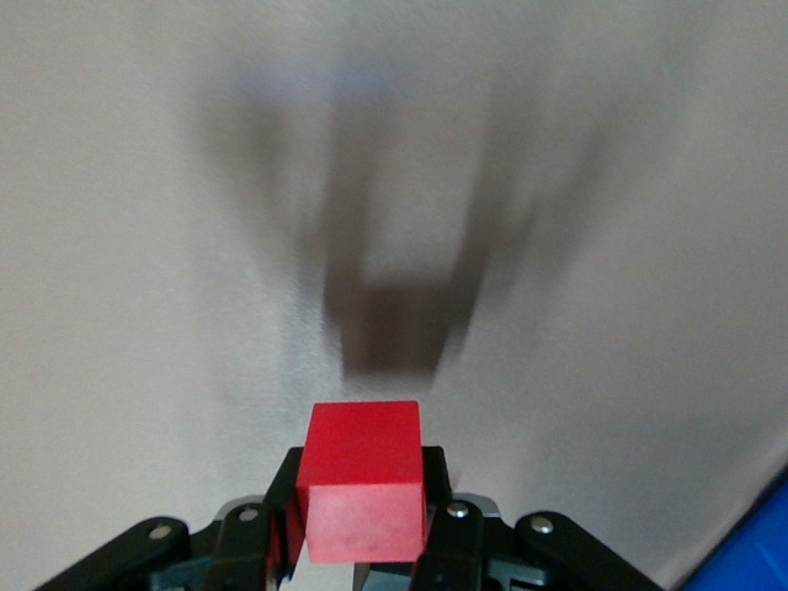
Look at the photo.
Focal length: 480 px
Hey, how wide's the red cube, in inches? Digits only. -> 1.4
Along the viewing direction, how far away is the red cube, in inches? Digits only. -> 5.1
